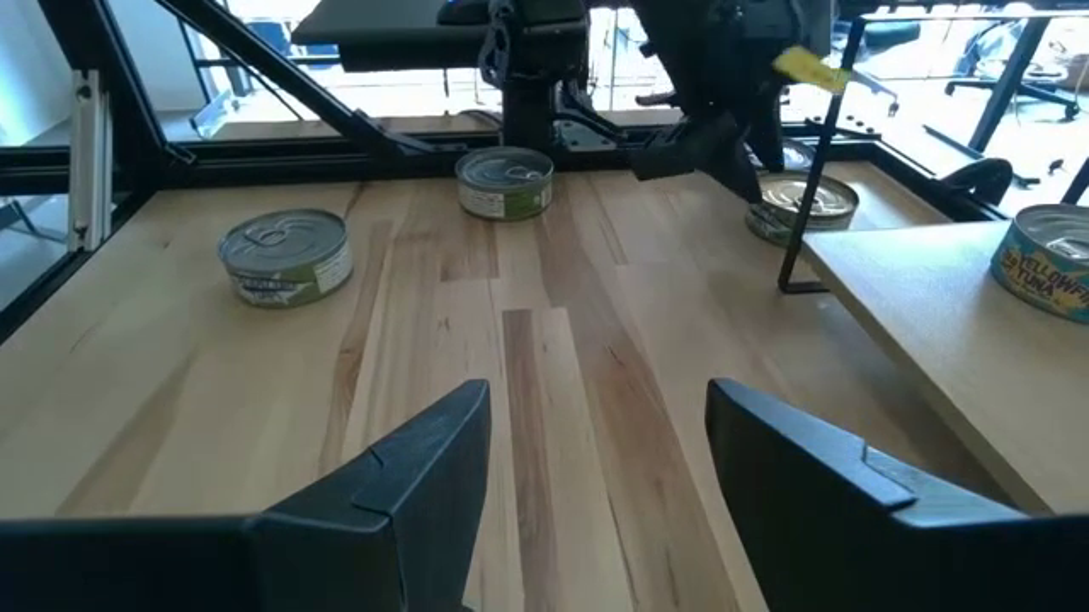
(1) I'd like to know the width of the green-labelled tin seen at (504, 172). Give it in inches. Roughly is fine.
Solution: 3 inches or so.
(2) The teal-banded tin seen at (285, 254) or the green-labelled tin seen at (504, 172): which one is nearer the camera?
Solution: The teal-banded tin, I think.
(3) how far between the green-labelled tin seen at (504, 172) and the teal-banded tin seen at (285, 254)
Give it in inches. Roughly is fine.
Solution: About 8 inches apart.
